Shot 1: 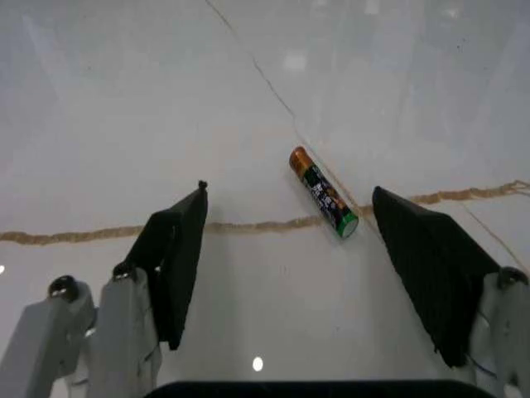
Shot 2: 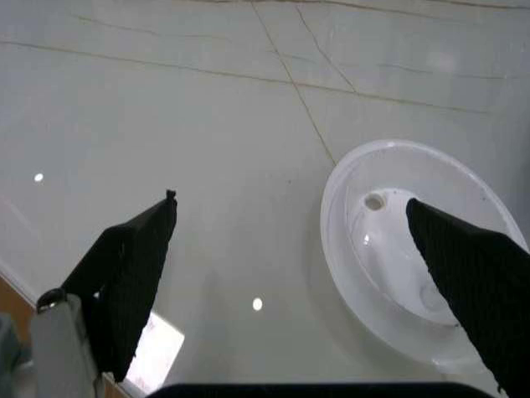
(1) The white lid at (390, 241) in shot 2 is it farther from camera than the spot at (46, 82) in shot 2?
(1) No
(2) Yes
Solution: 1
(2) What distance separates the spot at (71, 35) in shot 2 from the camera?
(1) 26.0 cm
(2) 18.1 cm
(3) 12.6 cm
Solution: 1
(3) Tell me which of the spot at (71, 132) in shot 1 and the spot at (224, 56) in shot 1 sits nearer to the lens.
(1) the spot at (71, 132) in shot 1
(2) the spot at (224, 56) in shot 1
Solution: 1
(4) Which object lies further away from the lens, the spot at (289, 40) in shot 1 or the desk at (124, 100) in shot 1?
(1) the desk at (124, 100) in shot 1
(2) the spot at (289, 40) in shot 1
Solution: 2
